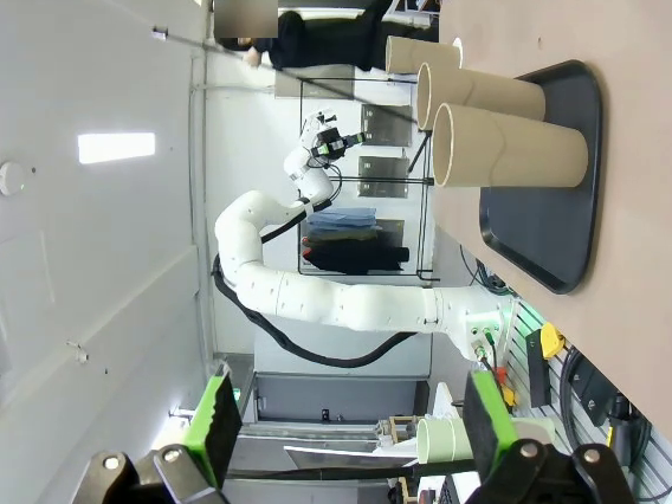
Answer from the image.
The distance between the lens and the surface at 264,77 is 4.58 m.
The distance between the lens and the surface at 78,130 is 2.25 m.
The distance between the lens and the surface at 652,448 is 0.40 m.
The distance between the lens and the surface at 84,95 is 2.27 m.
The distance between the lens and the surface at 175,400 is 3.96 m.
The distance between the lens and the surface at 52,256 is 2.04 m.
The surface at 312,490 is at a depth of 3.23 m.
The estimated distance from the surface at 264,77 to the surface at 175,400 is 3.62 m.
